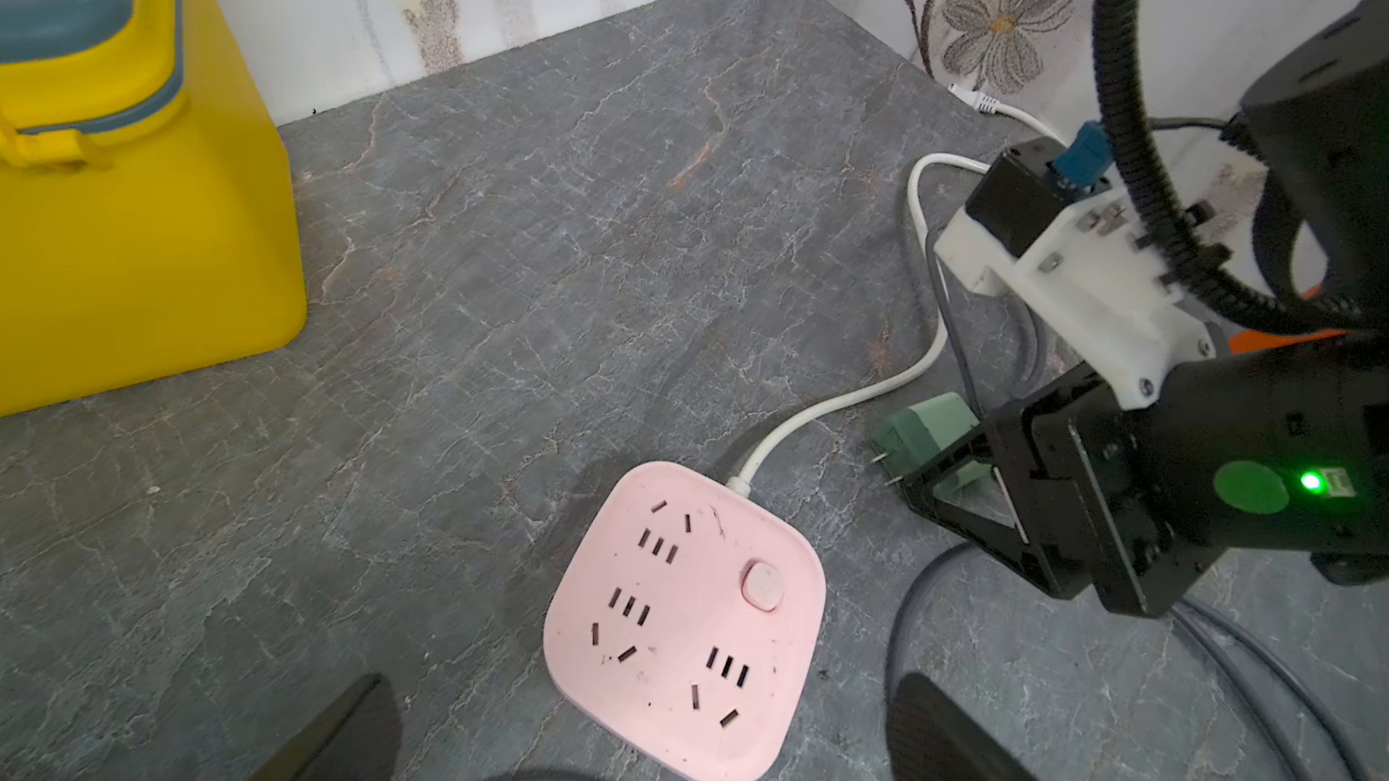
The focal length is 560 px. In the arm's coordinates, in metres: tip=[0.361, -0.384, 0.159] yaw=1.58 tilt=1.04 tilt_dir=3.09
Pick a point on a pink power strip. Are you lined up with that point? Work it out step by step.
Pink power strip: pixel (690, 621)
Going straight down, the gripper lands at: (593, 740)
Gap right in the picture ≈ 0.033 m
Gap up in the picture ≈ 0.037 m
Picture right, in the arm's axes = (cos(yaw), sin(yaw)) = (cos(1.58), sin(1.58)) = (-0.009, 1.000)
Picture up, in the arm's axes = (-sin(yaw), cos(yaw)) = (-1.000, -0.009)
Move = gap right * picture right + gap up * picture up = 0.033 * (-0.009, 1.000) + 0.037 * (-1.000, -0.009) = (-0.037, 0.033) m
Goal = tip + move = (0.361, -0.384) + (-0.037, 0.033) = (0.324, -0.351) m
Length of the move = sqrt((-0.037)^2 + 0.033^2) = 0.050 m
Lined up (within 0.02 m)? 0.050 >= 0.02, so no
